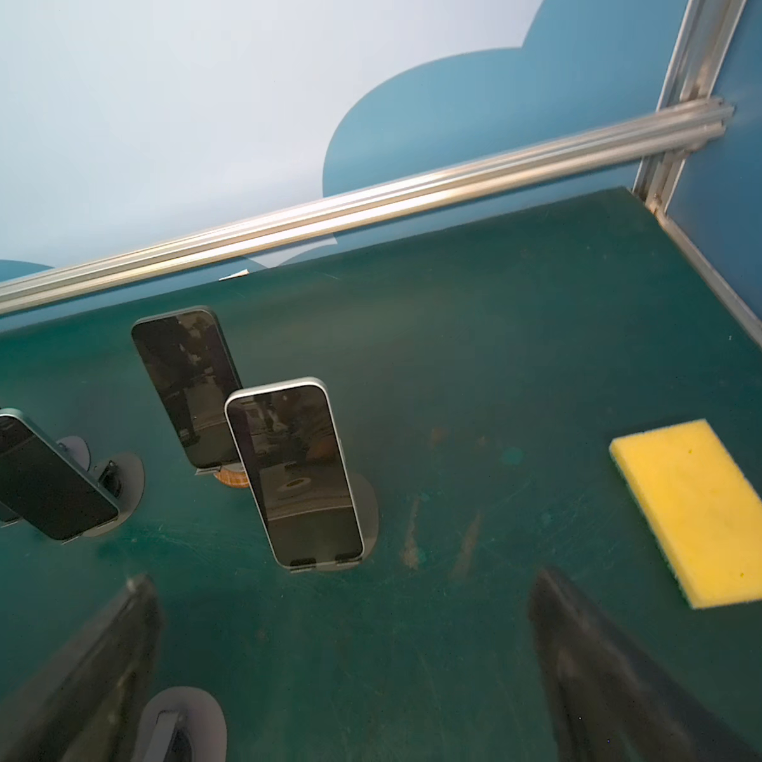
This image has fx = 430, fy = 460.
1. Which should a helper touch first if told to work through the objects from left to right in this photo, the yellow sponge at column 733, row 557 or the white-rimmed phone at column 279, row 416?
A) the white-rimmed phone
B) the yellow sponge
A
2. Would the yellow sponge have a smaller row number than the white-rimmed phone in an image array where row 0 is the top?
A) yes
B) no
B
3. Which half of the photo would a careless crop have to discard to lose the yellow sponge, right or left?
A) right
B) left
A
